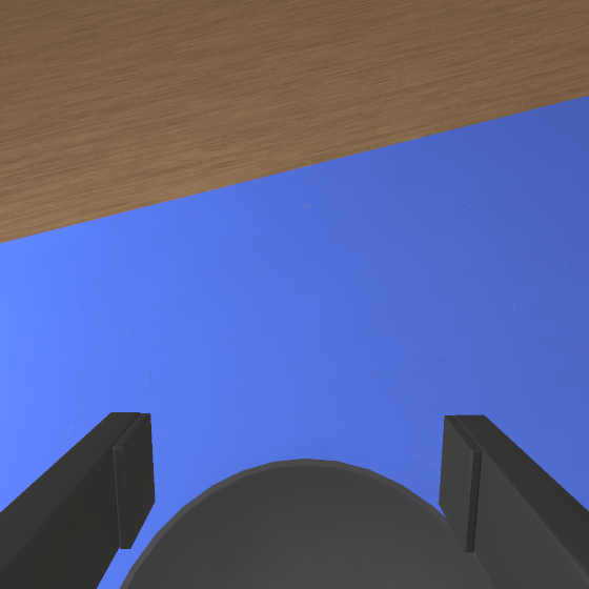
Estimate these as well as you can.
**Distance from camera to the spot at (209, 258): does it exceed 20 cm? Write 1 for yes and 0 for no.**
1

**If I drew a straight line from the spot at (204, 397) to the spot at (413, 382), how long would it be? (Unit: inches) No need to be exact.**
5 in.

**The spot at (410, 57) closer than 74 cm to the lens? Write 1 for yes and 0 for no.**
0

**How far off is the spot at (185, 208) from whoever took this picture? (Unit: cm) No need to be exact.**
36 cm.

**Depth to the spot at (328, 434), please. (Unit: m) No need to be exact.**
0.26 m.

